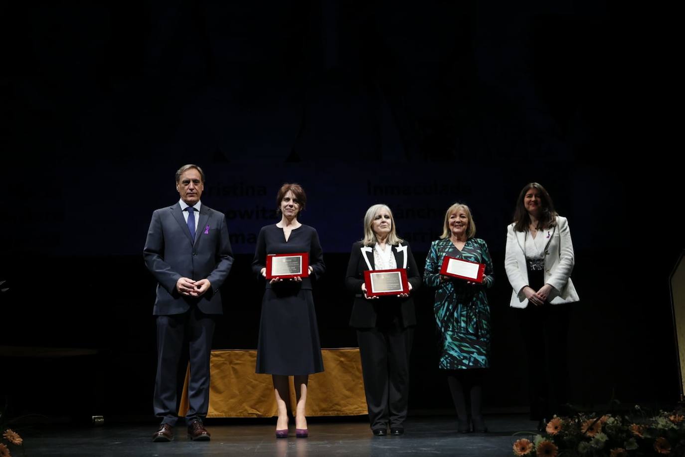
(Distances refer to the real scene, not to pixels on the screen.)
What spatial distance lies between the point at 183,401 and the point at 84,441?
3.35ft

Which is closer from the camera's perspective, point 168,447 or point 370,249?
point 168,447

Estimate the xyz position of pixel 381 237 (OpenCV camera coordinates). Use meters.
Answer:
(0.27, 0.06, 4.48)

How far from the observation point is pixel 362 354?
14.1 feet

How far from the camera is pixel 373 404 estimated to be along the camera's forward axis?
4.27m

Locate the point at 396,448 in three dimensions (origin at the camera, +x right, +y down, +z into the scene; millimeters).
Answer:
(294, 1197, 3592)

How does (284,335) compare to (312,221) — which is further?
(312,221)

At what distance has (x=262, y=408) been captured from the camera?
17.2 feet

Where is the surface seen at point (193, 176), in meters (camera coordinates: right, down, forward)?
(-0.96, -0.34, 4.25)

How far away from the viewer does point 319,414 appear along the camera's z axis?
5254 mm

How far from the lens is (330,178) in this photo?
5695mm

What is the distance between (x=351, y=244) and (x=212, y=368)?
1.53 m

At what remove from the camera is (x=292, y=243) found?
4379 mm

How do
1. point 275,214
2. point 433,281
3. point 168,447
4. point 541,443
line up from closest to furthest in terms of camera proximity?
point 541,443, point 168,447, point 433,281, point 275,214

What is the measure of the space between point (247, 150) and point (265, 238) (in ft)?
4.77

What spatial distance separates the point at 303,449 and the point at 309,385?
1.68 meters

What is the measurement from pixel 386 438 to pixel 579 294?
9.35 feet

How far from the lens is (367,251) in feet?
14.5

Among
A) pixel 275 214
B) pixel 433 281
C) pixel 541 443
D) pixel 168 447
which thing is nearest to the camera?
pixel 541 443

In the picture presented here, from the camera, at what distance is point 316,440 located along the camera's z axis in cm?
407

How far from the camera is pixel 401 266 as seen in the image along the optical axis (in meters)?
4.39

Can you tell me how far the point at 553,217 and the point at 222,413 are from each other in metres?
2.93
